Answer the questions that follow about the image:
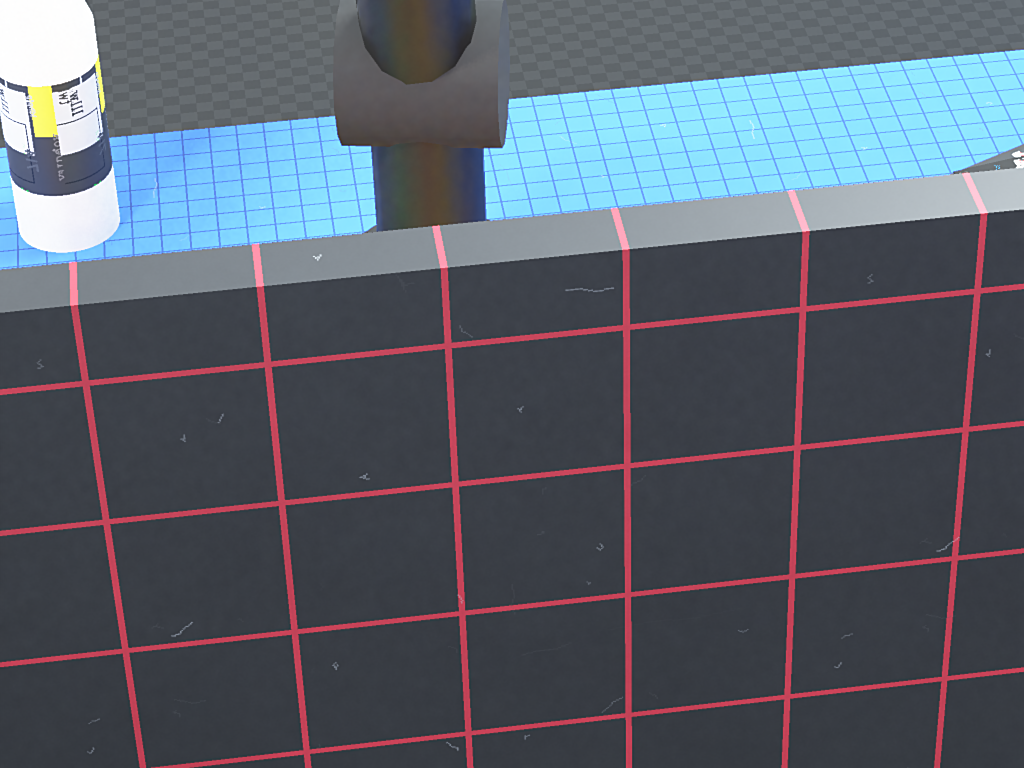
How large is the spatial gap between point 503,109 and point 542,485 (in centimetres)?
75.6

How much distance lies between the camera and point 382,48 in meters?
1.526

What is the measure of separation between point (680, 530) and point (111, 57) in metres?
2.892

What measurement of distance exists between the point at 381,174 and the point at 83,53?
199mm

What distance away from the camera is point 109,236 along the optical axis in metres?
1.746

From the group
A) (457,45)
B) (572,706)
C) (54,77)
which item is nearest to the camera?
(572,706)

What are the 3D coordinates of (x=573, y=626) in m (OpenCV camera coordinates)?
(0.018, 0.072, 0.879)

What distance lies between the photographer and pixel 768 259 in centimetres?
80.6

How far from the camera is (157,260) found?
2.623 feet

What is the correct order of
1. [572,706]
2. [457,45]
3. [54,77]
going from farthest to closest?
[54,77] → [457,45] → [572,706]

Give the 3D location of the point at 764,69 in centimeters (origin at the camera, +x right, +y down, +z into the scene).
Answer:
(30.9, -38.4, 360.1)

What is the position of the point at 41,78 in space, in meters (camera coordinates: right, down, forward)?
(-0.265, -0.172, 1.661)

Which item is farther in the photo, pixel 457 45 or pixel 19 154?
pixel 19 154

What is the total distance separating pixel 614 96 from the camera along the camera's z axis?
1.852 meters

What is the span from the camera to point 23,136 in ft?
5.541

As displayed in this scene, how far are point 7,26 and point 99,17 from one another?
2.124m

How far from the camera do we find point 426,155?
1.576 m

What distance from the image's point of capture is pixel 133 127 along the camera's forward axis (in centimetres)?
353.8

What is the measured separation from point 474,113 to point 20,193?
1.053 ft

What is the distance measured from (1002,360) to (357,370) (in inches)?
7.26

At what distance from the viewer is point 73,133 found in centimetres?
168.9

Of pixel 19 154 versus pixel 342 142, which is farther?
pixel 19 154

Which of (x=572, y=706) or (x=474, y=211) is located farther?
(x=474, y=211)
